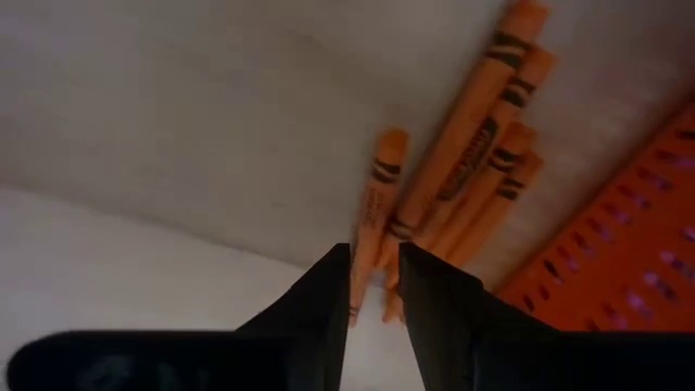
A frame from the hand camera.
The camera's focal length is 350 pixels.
Which direction along each gripper axis, and how far, to get the fingertips on the orange crayon at 392,148?
a: 3 mm right, 34 mm down, 7 mm forward b: 3 mm right, 34 mm up, 7 mm forward

b

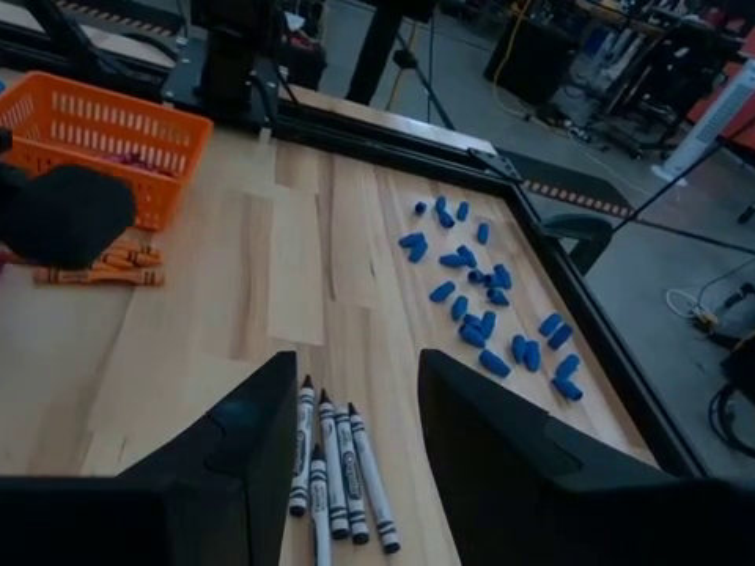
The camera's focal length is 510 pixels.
Which direction along each gripper axis, and how far, to get the fingertips on the orange basket at 79,124?
a: 206 mm right, 30 mm down, 362 mm forward b: 206 mm left, 30 mm up, 362 mm forward c: 206 mm right, 30 mm up, 362 mm forward d: 206 mm left, 30 mm down, 362 mm forward

b

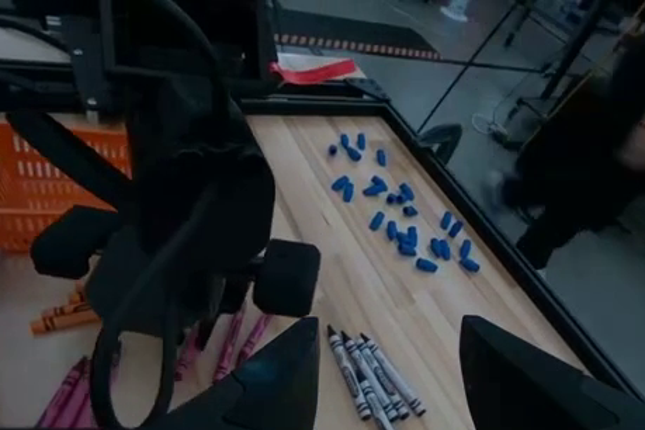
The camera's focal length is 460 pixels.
Which direction along each gripper axis, and how far, to get the fingertips on the magenta crayon at 69,384?
a: 203 mm left, 139 mm up, 168 mm forward b: 203 mm left, 139 mm down, 168 mm forward c: 203 mm right, 139 mm down, 168 mm forward d: 203 mm right, 139 mm up, 168 mm forward

b

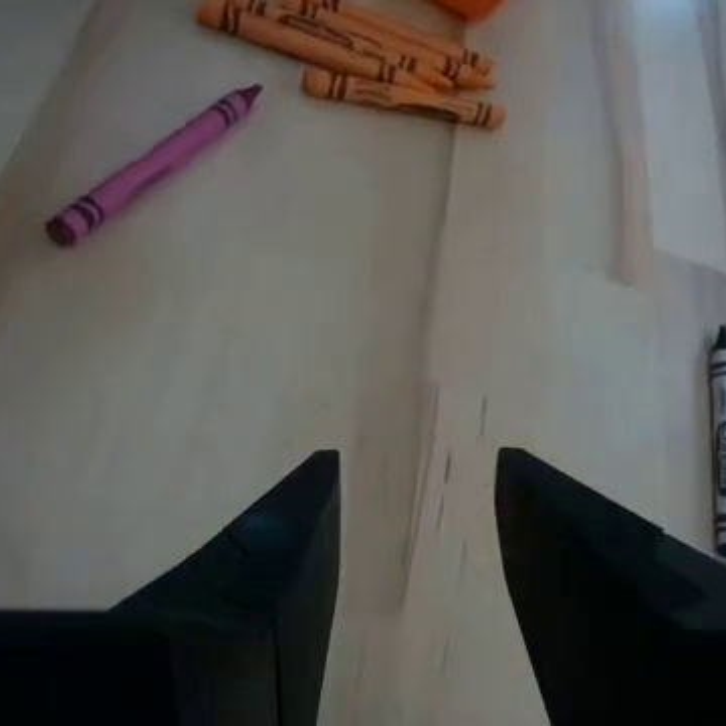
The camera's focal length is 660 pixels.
Which direction along each gripper axis, and how far, to get the fingertips on the orange crayon at 313,53?
a: 25 mm right, 79 mm down, 173 mm forward b: 25 mm left, 79 mm down, 173 mm forward c: 25 mm left, 79 mm up, 173 mm forward d: 25 mm right, 79 mm up, 173 mm forward

c

